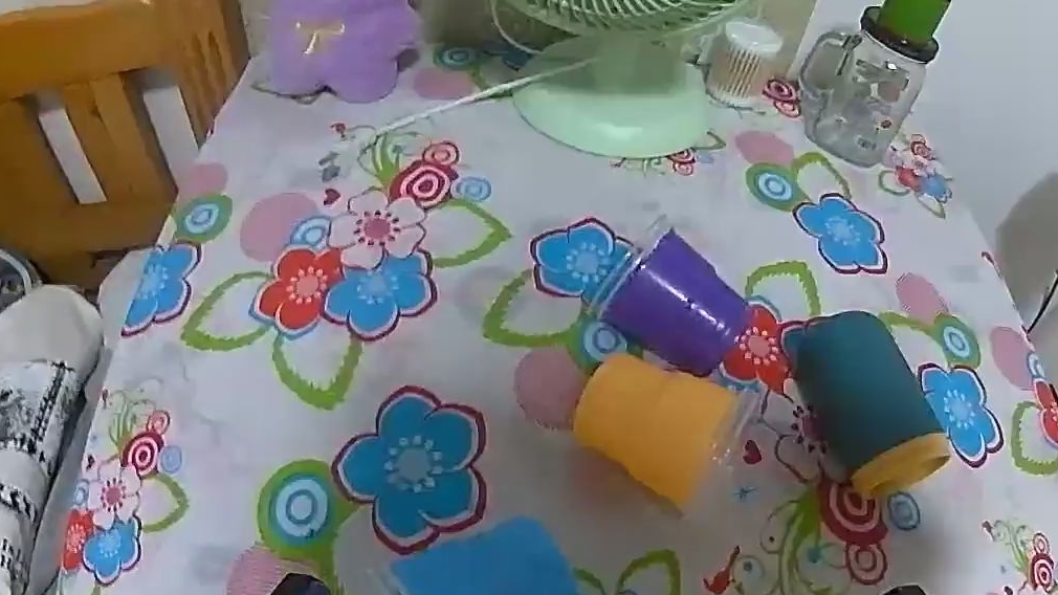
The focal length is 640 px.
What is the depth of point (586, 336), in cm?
39.9
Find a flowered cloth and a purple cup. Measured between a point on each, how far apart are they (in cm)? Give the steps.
Flowered cloth: pixel (356, 357), depth ~ 36.9 cm
Purple cup: pixel (664, 295), depth ~ 35.5 cm
Gap in the image plane ~ 18.5 cm
Depth gap = 36.9 - 35.5 = 1.4 cm
Distance = sqrt(gap in the image plane**2 + depth gap**2) = sqrt(18.5**2 + 1.4**2) = 18.6 cm
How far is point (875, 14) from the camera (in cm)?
44.4
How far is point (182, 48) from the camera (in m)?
0.450
